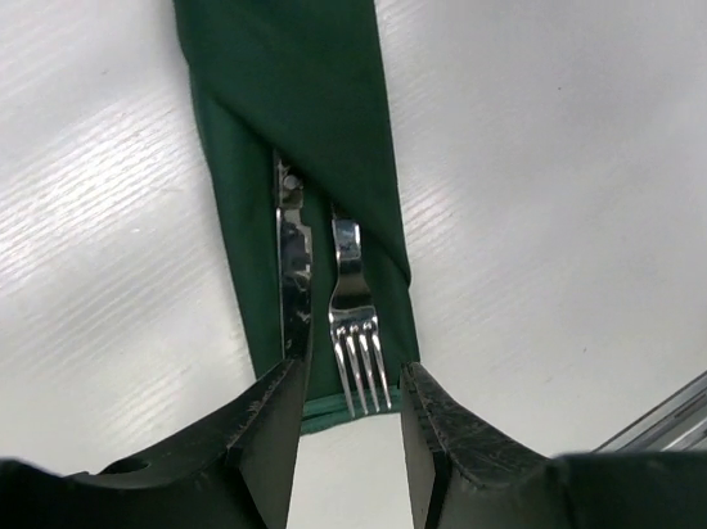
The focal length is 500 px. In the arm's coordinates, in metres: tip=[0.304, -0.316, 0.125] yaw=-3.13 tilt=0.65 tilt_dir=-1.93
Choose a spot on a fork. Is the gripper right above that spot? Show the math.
Fork: at (354, 315)
Spot straight below the gripper: (303, 293)
Offset right in the image ≈ 0.024 m
Offset up in the image ≈ -0.013 m
Image right, in the arm's axes = (cos(yaw), sin(yaw)) = (cos(-3.13), sin(-3.13)) = (-1.000, -0.012)
Image up, in the arm's axes = (-sin(yaw), cos(yaw)) = (0.012, -1.000)
Move = offset right · image right + offset up · image up = 0.024 · (-1.000, -0.012) + (-0.013) · (0.012, -1.000) = (-0.024, 0.013) m
New position = tip + move = (0.304, -0.316) + (-0.024, 0.013) = (0.280, -0.303) m
Length of the move = √((-0.024)² + 0.013²) = 0.027 m
Lined up (within 0.02 m)? 0.027 ≥ 0.02, so no
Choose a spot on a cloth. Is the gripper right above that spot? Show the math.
Cloth: at (287, 73)
Spot straight below the gripper: (303, 293)
Offset right in the image ≈ -0.005 m
Offset up in the image ≈ 0.094 m
Image right, in the arm's axes = (cos(yaw), sin(yaw)) = (cos(-3.13), sin(-3.13)) = (-1.000, -0.012)
Image up, in the arm's axes = (-sin(yaw), cos(yaw)) = (0.012, -1.000)
Move = offset right · image right + offset up · image up = -0.005 · (-1.000, -0.012) + 0.094 · (0.012, -1.000) = (0.006, -0.094) m
New position = tip + move = (0.304, -0.316) + (0.006, -0.094) = (0.310, -0.410) m
Length of the move = √(0.006² + (-0.094)²) = 0.094 m
Lined up (within 0.02 m)? 0.094 ≥ 0.02, so no
